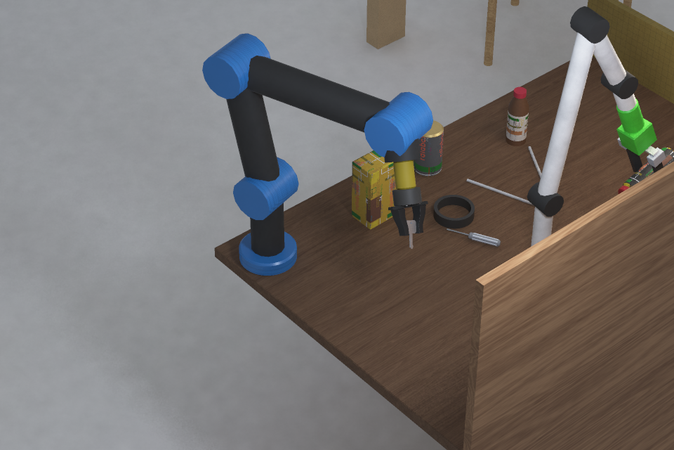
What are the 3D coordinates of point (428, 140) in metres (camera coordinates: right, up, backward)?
(0.209, 0.192, -3.788)

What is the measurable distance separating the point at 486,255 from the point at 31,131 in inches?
77.88

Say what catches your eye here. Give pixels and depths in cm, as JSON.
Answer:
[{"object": "screwdriver", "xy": [480, 238], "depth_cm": 367.1}, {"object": "bottle", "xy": [517, 118], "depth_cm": 389.8}]

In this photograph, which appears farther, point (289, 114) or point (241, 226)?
point (289, 114)

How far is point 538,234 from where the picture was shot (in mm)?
3529

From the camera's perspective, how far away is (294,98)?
3.308m

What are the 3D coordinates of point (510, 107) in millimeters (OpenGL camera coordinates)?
(407, 275, -3897)

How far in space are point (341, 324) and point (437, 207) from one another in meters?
0.428

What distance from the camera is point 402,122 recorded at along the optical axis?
3245 millimetres

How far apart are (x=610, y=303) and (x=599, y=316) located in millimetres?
32

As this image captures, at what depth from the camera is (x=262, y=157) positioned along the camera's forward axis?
3433 mm

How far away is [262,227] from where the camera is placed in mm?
3537

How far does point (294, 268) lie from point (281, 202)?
18.1 centimetres

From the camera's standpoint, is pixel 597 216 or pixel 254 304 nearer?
pixel 597 216

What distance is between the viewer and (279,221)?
3540mm

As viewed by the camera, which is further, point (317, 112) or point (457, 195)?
point (457, 195)

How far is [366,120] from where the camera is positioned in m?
3.279

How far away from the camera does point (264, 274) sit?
3587mm
